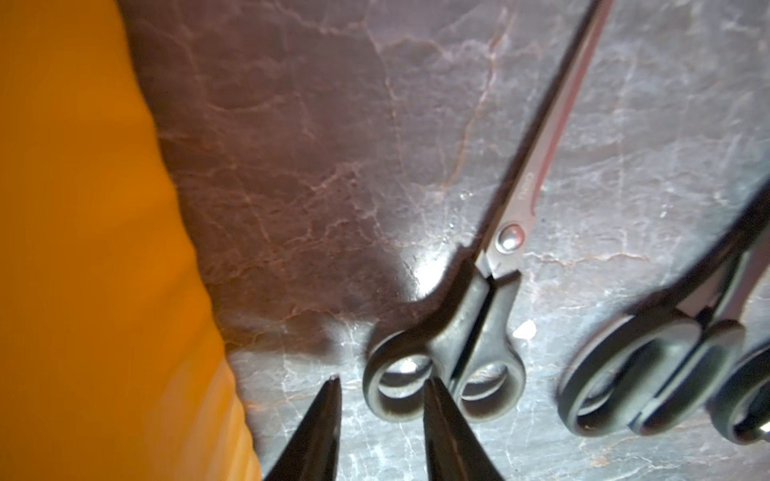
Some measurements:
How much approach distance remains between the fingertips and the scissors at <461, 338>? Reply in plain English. I'd say 0.8 centimetres.
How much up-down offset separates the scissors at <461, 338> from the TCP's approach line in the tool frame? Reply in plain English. Looks like 1.6 centimetres up.
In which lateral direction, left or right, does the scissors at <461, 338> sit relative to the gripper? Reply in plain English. Should be right.
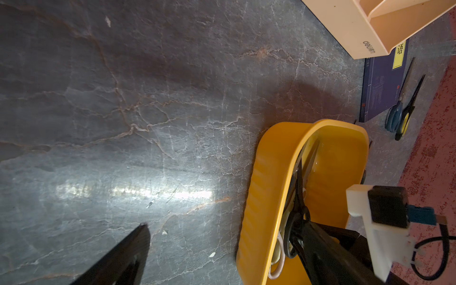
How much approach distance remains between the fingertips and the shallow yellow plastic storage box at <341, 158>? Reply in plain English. I'd say 14.6 centimetres.
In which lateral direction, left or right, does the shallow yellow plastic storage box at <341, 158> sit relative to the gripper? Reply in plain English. Should be right.
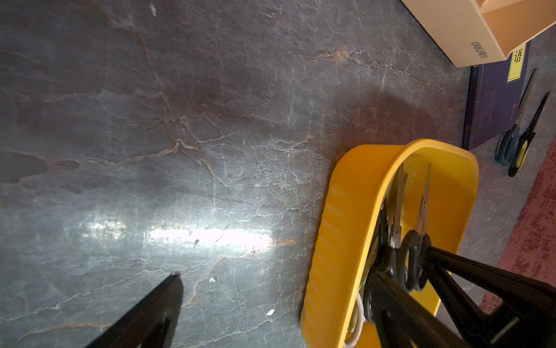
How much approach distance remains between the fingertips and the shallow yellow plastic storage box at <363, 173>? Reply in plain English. I'd say 7.6 centimetres.
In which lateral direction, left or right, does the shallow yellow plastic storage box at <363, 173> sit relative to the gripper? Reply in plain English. Should be right.
